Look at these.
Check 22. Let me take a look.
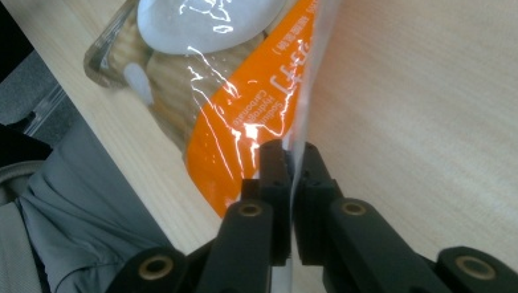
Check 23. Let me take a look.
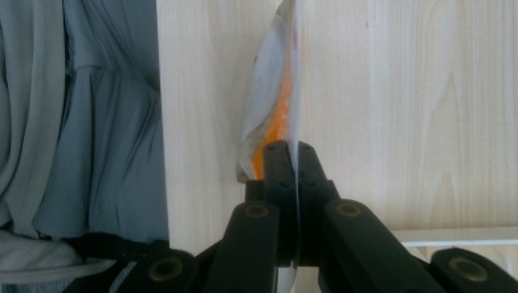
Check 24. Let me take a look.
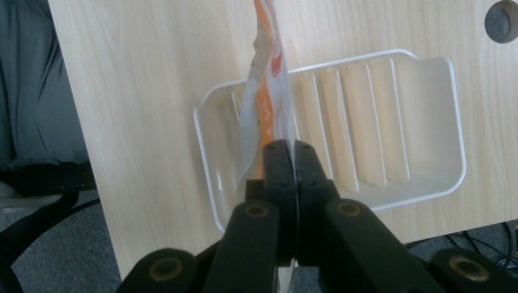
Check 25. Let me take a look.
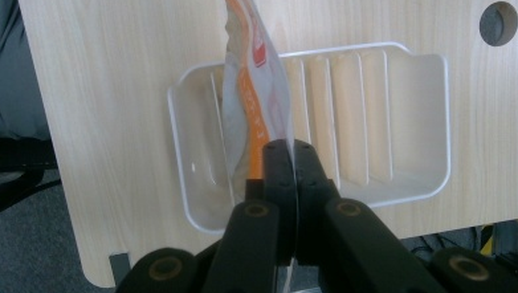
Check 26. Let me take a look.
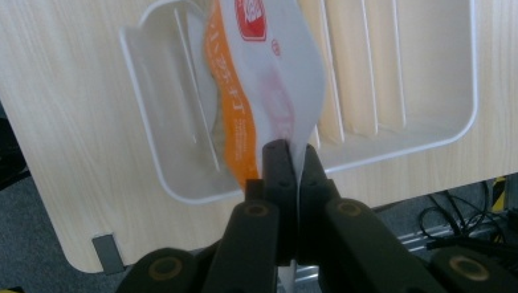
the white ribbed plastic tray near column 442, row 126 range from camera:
22.6 centimeters
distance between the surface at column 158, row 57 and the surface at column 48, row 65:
10.1 centimeters
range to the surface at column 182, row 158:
27.0 centimeters
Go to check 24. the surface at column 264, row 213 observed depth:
7.2 centimeters
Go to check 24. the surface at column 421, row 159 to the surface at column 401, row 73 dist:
9.5 centimeters
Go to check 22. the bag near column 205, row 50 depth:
14.0 centimeters
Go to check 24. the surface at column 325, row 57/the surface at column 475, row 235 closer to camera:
the surface at column 325, row 57
